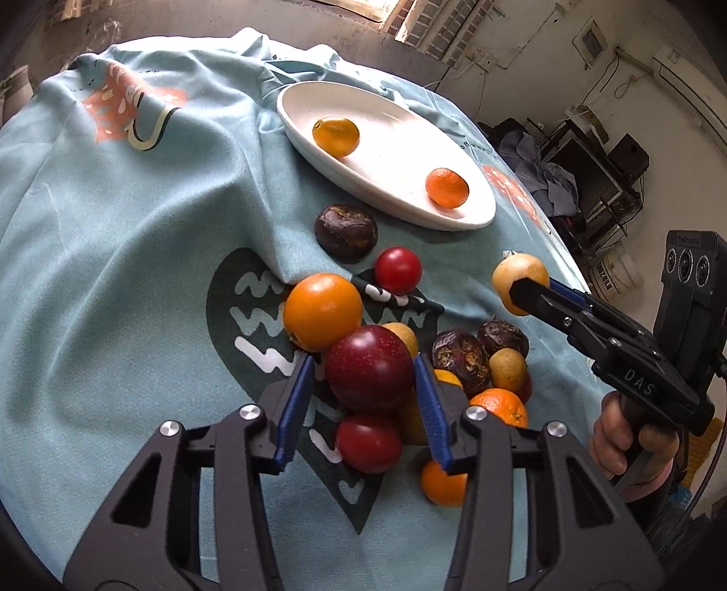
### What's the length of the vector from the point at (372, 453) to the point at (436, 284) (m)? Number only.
0.135

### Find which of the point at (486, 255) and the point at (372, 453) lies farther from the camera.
point at (486, 255)

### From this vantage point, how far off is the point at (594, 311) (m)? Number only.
0.151

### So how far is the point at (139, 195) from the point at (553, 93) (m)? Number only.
1.733

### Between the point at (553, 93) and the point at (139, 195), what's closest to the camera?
point at (139, 195)

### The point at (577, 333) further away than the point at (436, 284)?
No

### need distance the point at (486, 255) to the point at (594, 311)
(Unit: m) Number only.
0.130

